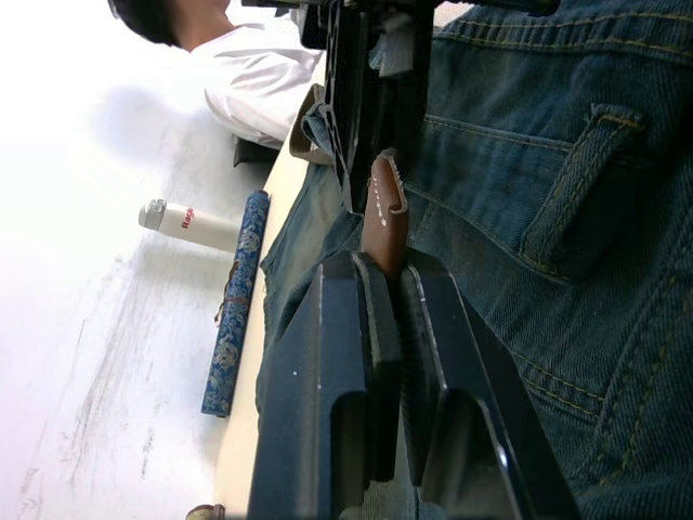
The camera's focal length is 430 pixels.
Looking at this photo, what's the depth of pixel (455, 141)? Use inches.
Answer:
The depth is 8.6 in.
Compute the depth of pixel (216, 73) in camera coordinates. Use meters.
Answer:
About 0.890 m from the camera.
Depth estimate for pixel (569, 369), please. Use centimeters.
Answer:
Maybe 12.8 cm.
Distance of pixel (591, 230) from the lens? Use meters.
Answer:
Estimated at 0.127 m.
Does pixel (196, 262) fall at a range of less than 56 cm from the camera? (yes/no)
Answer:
no
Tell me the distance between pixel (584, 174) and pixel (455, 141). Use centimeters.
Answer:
I get 9.8 cm.
